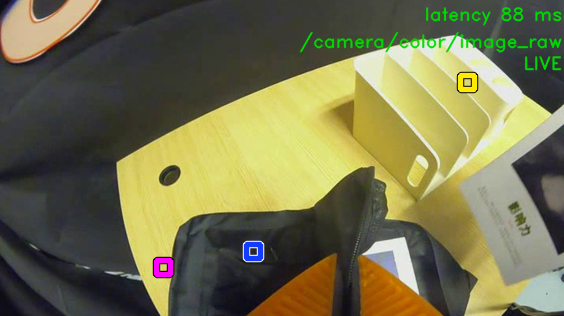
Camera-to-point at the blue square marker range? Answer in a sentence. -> It's 34.3 centimetres away.
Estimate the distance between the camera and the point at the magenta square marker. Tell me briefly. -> 39.2 centimetres, roughly.
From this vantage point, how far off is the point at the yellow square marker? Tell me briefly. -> 40.4 centimetres, roughly.
